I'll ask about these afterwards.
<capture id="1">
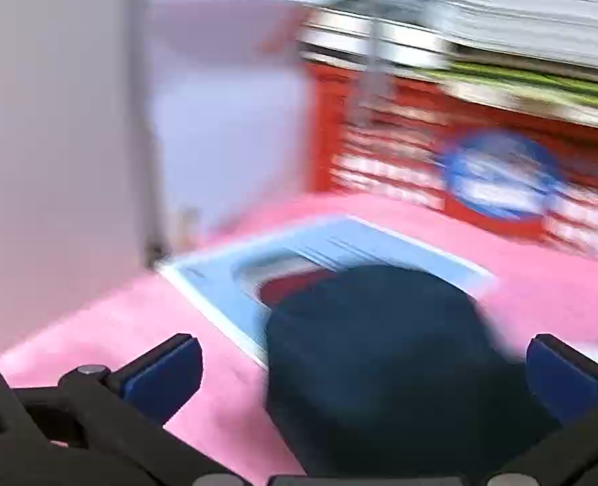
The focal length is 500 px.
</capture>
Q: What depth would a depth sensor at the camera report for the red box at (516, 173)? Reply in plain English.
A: Close to 38.1 cm.
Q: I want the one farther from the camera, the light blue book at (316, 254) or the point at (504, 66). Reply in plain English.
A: It would be the light blue book at (316, 254).
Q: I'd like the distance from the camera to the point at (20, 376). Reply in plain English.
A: That's 25.0 cm.
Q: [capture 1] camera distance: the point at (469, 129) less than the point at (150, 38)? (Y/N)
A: N
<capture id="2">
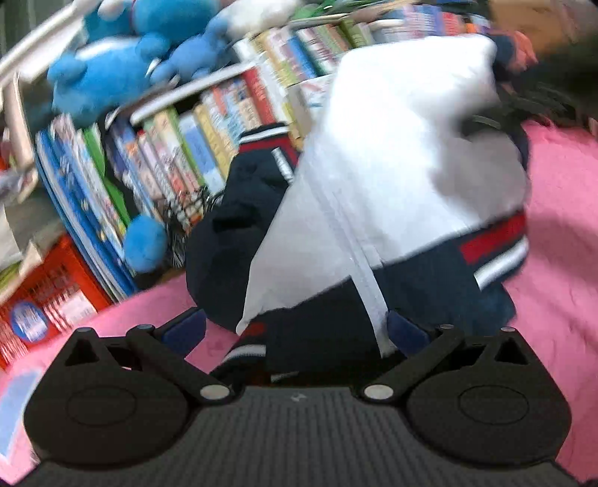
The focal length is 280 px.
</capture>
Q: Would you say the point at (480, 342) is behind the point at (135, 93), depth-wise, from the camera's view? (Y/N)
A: N
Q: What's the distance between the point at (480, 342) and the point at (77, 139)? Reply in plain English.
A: Roughly 45.8 cm in a straight line.
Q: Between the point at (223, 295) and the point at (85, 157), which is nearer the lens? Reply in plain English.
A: The point at (223, 295), I think.
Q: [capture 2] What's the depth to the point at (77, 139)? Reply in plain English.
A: About 27.8 cm from the camera.
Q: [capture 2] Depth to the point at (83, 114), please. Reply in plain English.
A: Estimated at 28.3 cm.
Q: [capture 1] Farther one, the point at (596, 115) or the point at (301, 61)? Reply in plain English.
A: The point at (301, 61), it's more distant.
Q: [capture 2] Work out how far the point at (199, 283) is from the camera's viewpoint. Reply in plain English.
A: Roughly 27.0 cm.
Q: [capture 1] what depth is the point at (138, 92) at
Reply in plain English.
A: 30.9 cm from the camera.
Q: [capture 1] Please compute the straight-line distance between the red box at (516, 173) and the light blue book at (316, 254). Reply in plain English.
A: About 17.6 cm, straight-line.
